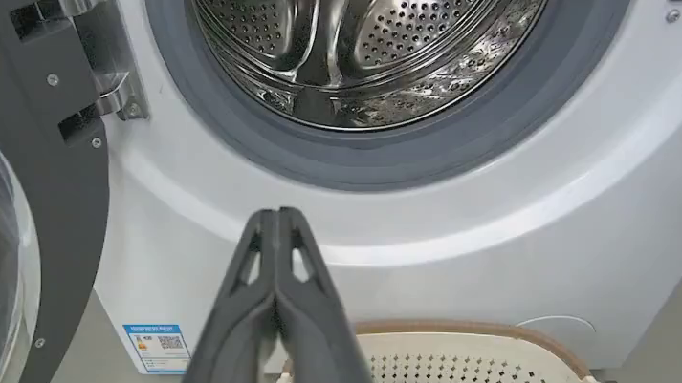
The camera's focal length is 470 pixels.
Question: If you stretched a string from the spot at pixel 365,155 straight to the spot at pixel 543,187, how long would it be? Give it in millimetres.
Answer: 159 mm

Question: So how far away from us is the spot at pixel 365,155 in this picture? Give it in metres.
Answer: 0.446 m

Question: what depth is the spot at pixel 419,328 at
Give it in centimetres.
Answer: 51.6 cm

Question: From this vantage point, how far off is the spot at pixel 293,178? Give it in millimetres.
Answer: 425 mm

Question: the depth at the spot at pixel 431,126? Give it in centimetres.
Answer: 46.3 cm

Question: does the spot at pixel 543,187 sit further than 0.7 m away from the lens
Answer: no

